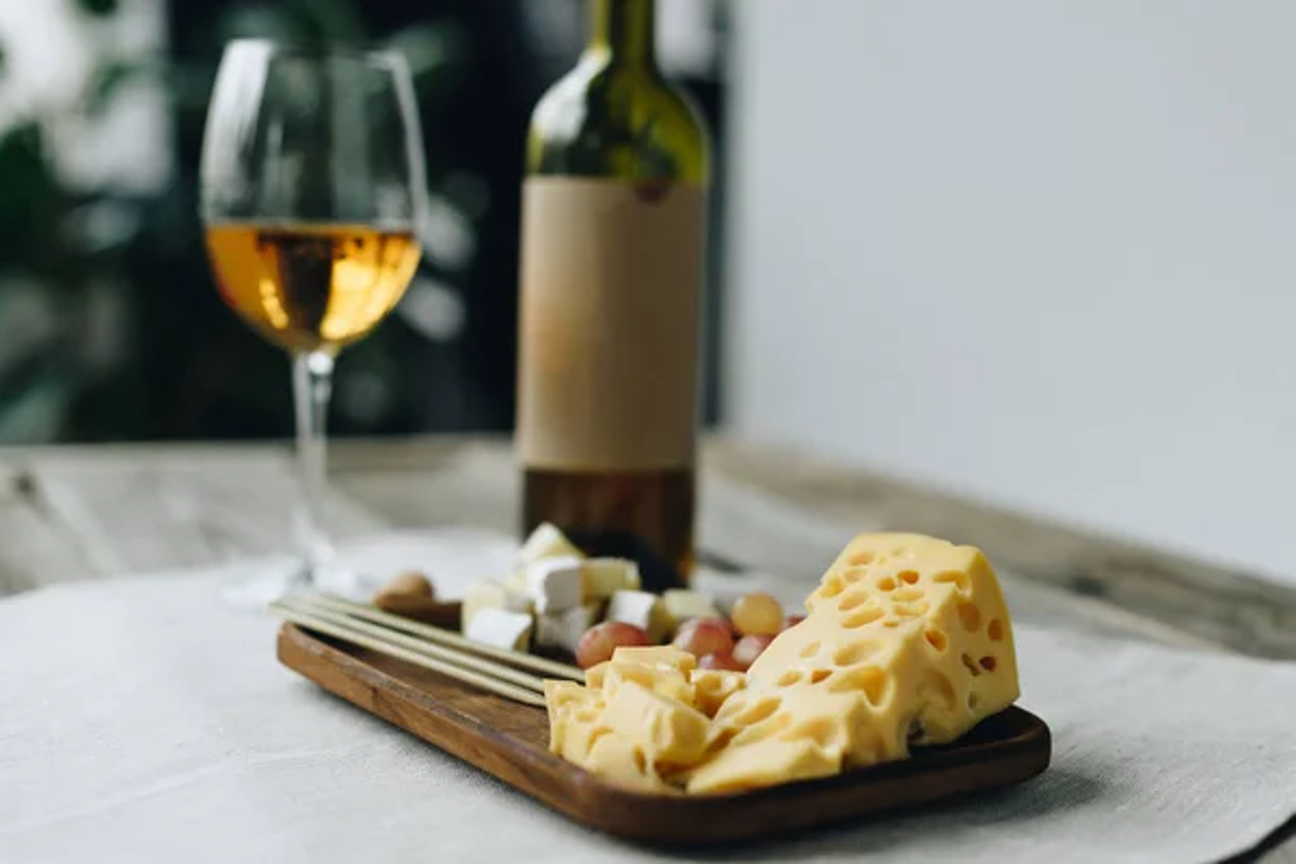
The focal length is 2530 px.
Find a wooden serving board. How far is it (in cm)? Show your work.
Location: (642, 813)
Edge pixels: (279, 657), (1044, 767)
Size in pixels = √((1044 - 279)² + (767 - 657)²) = 773 px
Real size ≈ 22.5 cm
Distance from the camera = focal length × real size / size in pixels = 2530 × 22.5 / 773 = 73.6 cm
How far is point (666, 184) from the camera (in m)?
1.014
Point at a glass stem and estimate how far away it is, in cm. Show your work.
Location: (312, 456)
Edge pixels: (312, 353), (312, 579)
Size in pixels = 579 - 353 = 226 px
Real size ≈ 9.5 cm
Distance from the camera = focal length × real size / size in pixels = 2530 × 9.5 / 226 = 106.3 cm
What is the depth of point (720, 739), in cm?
71.8
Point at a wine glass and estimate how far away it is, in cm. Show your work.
Location: (309, 234)
Edge pixels: (305, 584), (314, 48)
Size in pixels = √((314 - 305)² + (584 - 48)²) = 536 px
Real size ≈ 21.4 cm
Distance from the camera = focal length × real size / size in pixels = 2530 × 21.4 / 536 = 101.0 cm
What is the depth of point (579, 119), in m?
1.027
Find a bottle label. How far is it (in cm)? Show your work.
Location: (610, 322)
Edge pixels: (605, 469), (614, 180)
Size in pixels = √((614 - 605)² + (469 - 180)²) = 289 px
Real size ≈ 11.6 cm
Distance from the camera = focal length × real size / size in pixels = 2530 × 11.6 / 289 = 101.6 cm
